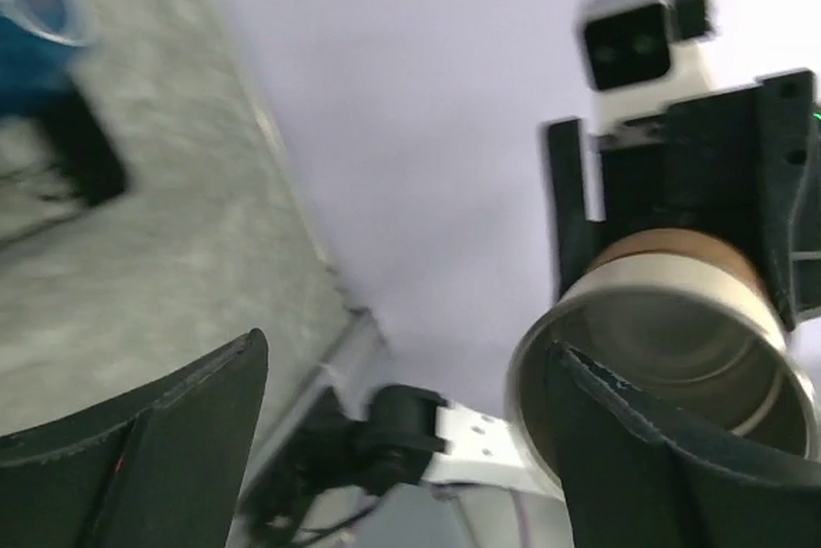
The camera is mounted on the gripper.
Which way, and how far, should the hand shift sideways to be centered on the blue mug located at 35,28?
16.2 cm to the left.

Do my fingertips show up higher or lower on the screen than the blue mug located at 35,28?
Lower.

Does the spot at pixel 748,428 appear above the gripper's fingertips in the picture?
No.

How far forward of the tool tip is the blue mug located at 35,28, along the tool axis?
14.6 cm.

